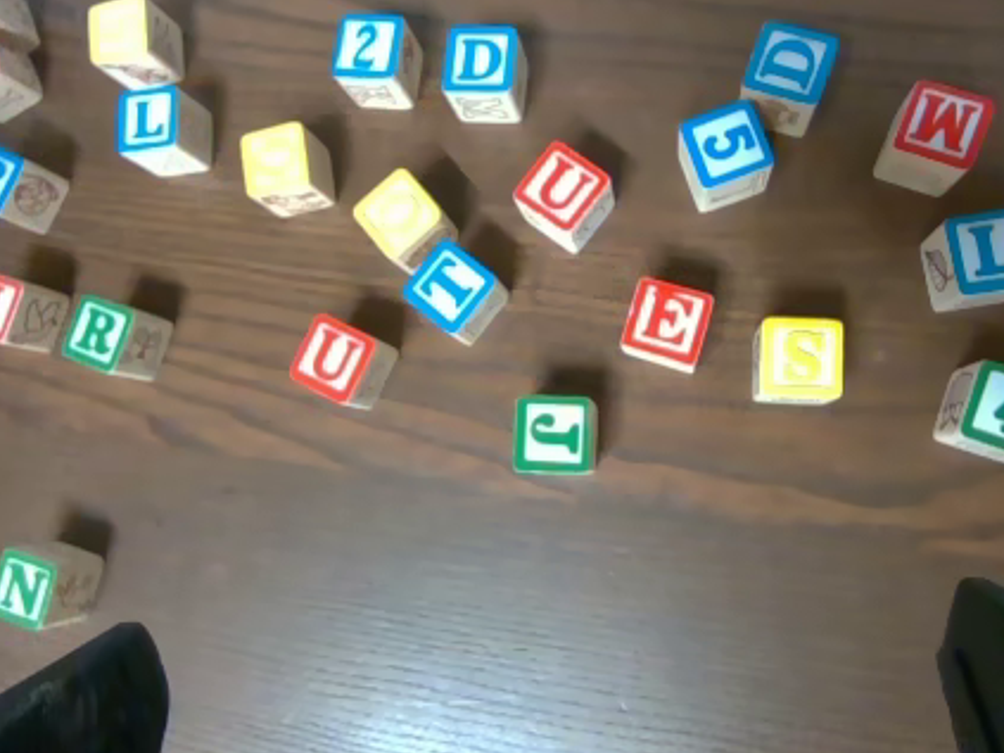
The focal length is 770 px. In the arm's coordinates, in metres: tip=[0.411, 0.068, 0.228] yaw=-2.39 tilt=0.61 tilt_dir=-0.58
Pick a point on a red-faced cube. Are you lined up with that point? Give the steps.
Red-faced cube: pixel (670, 307)
Spot straight below the gripper: (622, 561)
Offset right in the image ≈ 0.022 m
Offset up in the image ≈ 0.100 m
Image right, in the arm's axes = (cos(yaw), sin(yaw)) = (cos(-2.39), sin(-2.39)) = (-0.731, -0.683)
Image up, in the arm's axes = (-sin(yaw), cos(yaw)) = (0.683, -0.731)
Move = offset right × image right + offset up × image up = 0.022 × (-0.731, -0.683) + 0.100 × (0.683, -0.731) = (0.052, -0.088) m
New position = tip + move = (0.411, 0.068) + (0.052, -0.088) = (0.463, -0.020) m
Distance to move = √(0.052² + (-0.088)²) = 0.102 m
Lined up (within 0.02 m)? 0.102 ≥ 0.02, so no
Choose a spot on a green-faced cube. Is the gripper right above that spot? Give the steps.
Green-faced cube: pixel (554, 416)
Spot straight below the gripper: (622, 561)
Offset right in the image ≈ -0.024 m
Offset up in the image ≈ 0.058 m
Image right, in the arm's axes = (cos(yaw), sin(yaw)) = (cos(-2.39), sin(-2.39)) = (-0.731, -0.683)
Image up, in the arm's axes = (-sin(yaw), cos(yaw)) = (0.683, -0.731)
Move = offset right × image right + offset up × image up = -0.024 × (-0.731, -0.683) + 0.058 × (0.683, -0.731) = (0.057, -0.026) m
New position = tip + move = (0.411, 0.068) + (0.057, -0.026) = (0.468, 0.042) m
Distance to move = √(0.057² + (-0.026)²) = 0.063 m
Lined up (within 0.02 m)? 0.063 ≥ 0.02, so no
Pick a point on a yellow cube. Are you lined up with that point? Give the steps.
Yellow cube: pixel (798, 343)
Spot straight below the gripper: (622, 561)
Offset right in the image ≈ 0.070 m
Offset up in the image ≈ 0.084 m
Image right, in the arm's axes = (cos(yaw), sin(yaw)) = (cos(-2.39), sin(-2.39)) = (-0.731, -0.683)
Image up, in the arm's axes = (-sin(yaw), cos(yaw)) = (0.683, -0.731)
Move = offset right × image right + offset up × image up = 0.070 × (-0.731, -0.683) + 0.084 × (0.683, -0.731) = (0.006, -0.109) m
New position = tip + move = (0.411, 0.068) + (0.006, -0.109) = (0.417, -0.041) m
Distance to move = √(0.006² + (-0.109)²) = 0.109 m
Lined up (within 0.02 m)? 0.109 ≥ 0.02, so no
